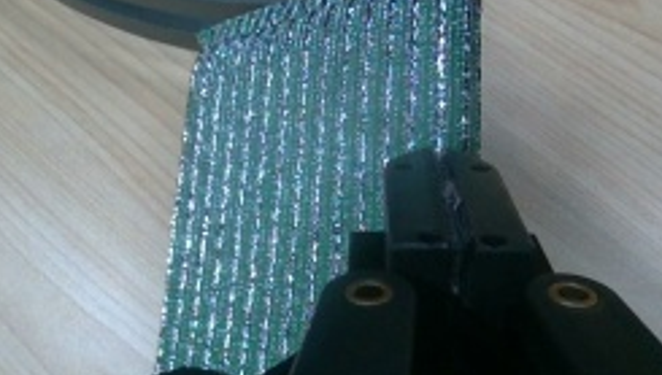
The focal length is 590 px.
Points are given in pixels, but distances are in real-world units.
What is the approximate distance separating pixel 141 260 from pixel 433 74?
5.05 inches

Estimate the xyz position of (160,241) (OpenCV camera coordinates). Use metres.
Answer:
(-0.058, 0.019, 0.208)

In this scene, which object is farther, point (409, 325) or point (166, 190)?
point (166, 190)

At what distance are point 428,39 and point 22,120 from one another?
0.166 metres

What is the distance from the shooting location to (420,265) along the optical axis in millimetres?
80

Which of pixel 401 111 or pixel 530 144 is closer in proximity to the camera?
pixel 401 111

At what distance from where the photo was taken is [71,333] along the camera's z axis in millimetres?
204

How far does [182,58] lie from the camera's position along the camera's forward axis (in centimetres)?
22.6

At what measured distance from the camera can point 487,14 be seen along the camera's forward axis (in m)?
0.217

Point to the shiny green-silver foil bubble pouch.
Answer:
[320,163]

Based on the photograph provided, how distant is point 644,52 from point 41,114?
0.224m

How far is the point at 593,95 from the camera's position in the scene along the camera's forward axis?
0.205 metres

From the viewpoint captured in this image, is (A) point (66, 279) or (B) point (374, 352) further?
(A) point (66, 279)

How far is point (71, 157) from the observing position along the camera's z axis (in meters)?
0.220

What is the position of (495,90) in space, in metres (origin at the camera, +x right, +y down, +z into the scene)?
(0.060, -0.035, 0.209)

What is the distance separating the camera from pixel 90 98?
225 millimetres

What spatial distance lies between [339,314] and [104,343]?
0.156m

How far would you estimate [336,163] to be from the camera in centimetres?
14.4
